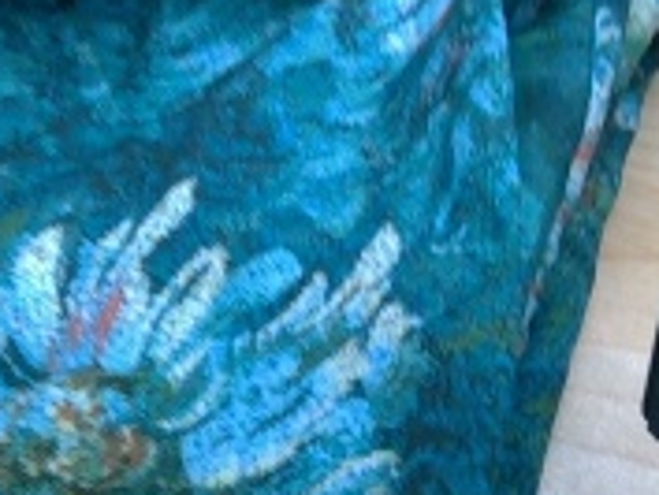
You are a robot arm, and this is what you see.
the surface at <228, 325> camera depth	13 centimeters
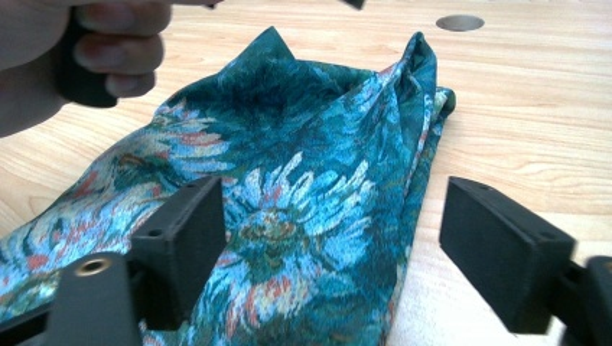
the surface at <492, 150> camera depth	20 centimeters
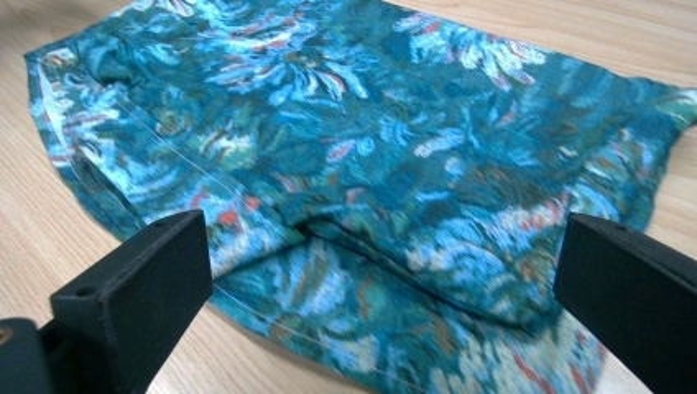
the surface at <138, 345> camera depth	6 centimeters
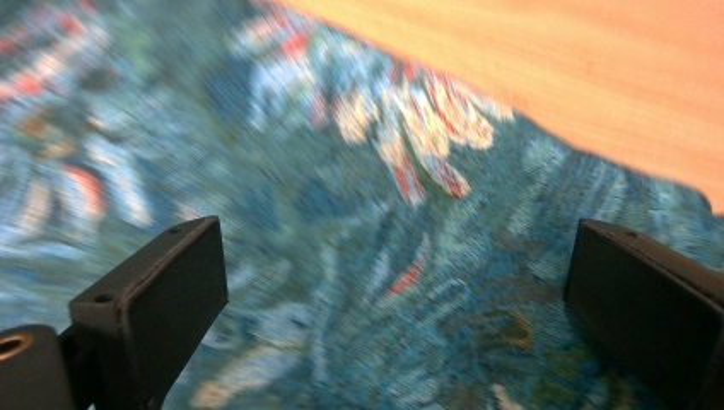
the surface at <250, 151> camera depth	12 centimeters
